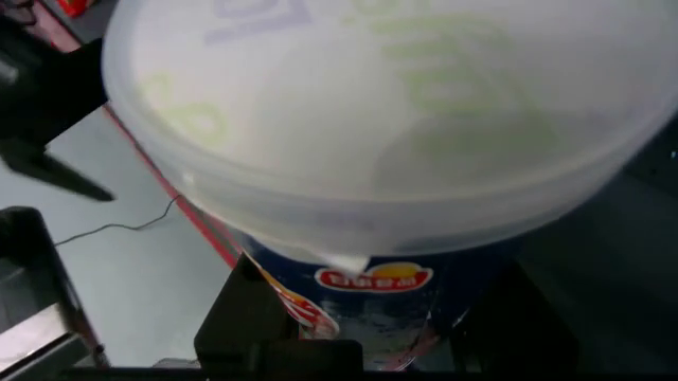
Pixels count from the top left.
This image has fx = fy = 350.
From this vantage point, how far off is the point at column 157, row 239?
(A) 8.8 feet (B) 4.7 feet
B
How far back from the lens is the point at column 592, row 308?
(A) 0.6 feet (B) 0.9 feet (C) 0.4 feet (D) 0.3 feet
B
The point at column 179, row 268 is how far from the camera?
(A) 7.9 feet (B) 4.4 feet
B
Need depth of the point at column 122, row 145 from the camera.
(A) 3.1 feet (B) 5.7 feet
B
